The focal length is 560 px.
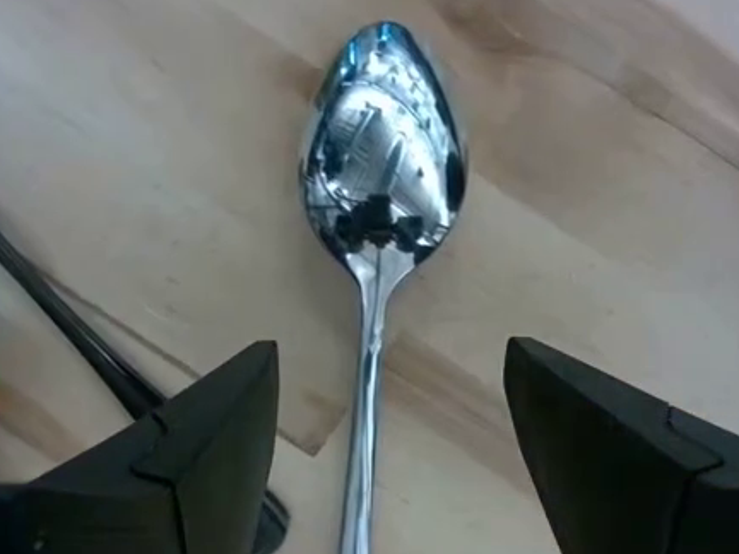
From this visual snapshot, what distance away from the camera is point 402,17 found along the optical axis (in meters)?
0.14

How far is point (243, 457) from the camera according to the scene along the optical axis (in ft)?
0.27

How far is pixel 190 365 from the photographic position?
15.0 cm

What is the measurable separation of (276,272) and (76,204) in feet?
0.19

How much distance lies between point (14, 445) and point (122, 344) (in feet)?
0.14

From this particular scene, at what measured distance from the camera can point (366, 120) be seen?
0.444ft

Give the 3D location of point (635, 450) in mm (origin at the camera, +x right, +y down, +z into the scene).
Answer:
(32, 21, 68)

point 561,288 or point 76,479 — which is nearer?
point 76,479

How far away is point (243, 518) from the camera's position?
8.2 centimetres

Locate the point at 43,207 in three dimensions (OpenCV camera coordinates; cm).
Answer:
(-8.8, -1.9, 14.7)

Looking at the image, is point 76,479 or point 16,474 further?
point 16,474

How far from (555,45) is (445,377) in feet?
0.29

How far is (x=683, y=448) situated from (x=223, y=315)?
0.11 metres

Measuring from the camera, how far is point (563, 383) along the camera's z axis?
0.277 ft

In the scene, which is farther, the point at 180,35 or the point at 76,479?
the point at 180,35

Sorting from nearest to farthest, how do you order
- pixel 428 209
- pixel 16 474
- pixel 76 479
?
1. pixel 76 479
2. pixel 428 209
3. pixel 16 474

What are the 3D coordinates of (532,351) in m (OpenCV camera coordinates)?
(0.029, 0.013, 0.099)

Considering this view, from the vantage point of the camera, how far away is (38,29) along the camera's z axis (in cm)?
14.3

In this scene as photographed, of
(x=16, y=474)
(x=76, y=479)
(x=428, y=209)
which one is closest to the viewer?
(x=76, y=479)

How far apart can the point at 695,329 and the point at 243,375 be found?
120 mm

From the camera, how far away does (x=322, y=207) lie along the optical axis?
0.450 ft

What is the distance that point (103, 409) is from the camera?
15.2 cm

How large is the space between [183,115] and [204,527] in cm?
11.0
